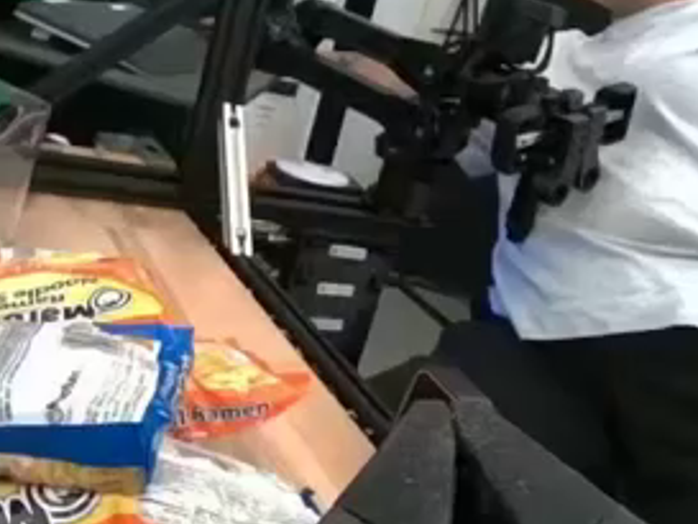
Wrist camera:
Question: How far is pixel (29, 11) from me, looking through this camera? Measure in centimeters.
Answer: 109.1 cm

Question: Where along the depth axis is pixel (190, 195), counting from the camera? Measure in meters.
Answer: 0.819 m

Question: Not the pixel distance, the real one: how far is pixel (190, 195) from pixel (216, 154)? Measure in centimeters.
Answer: 5.1 cm

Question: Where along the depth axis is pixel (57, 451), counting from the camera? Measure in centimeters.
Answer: 25.2 cm

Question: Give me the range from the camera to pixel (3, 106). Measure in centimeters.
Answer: 63.6 cm

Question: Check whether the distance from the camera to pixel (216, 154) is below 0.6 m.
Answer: No

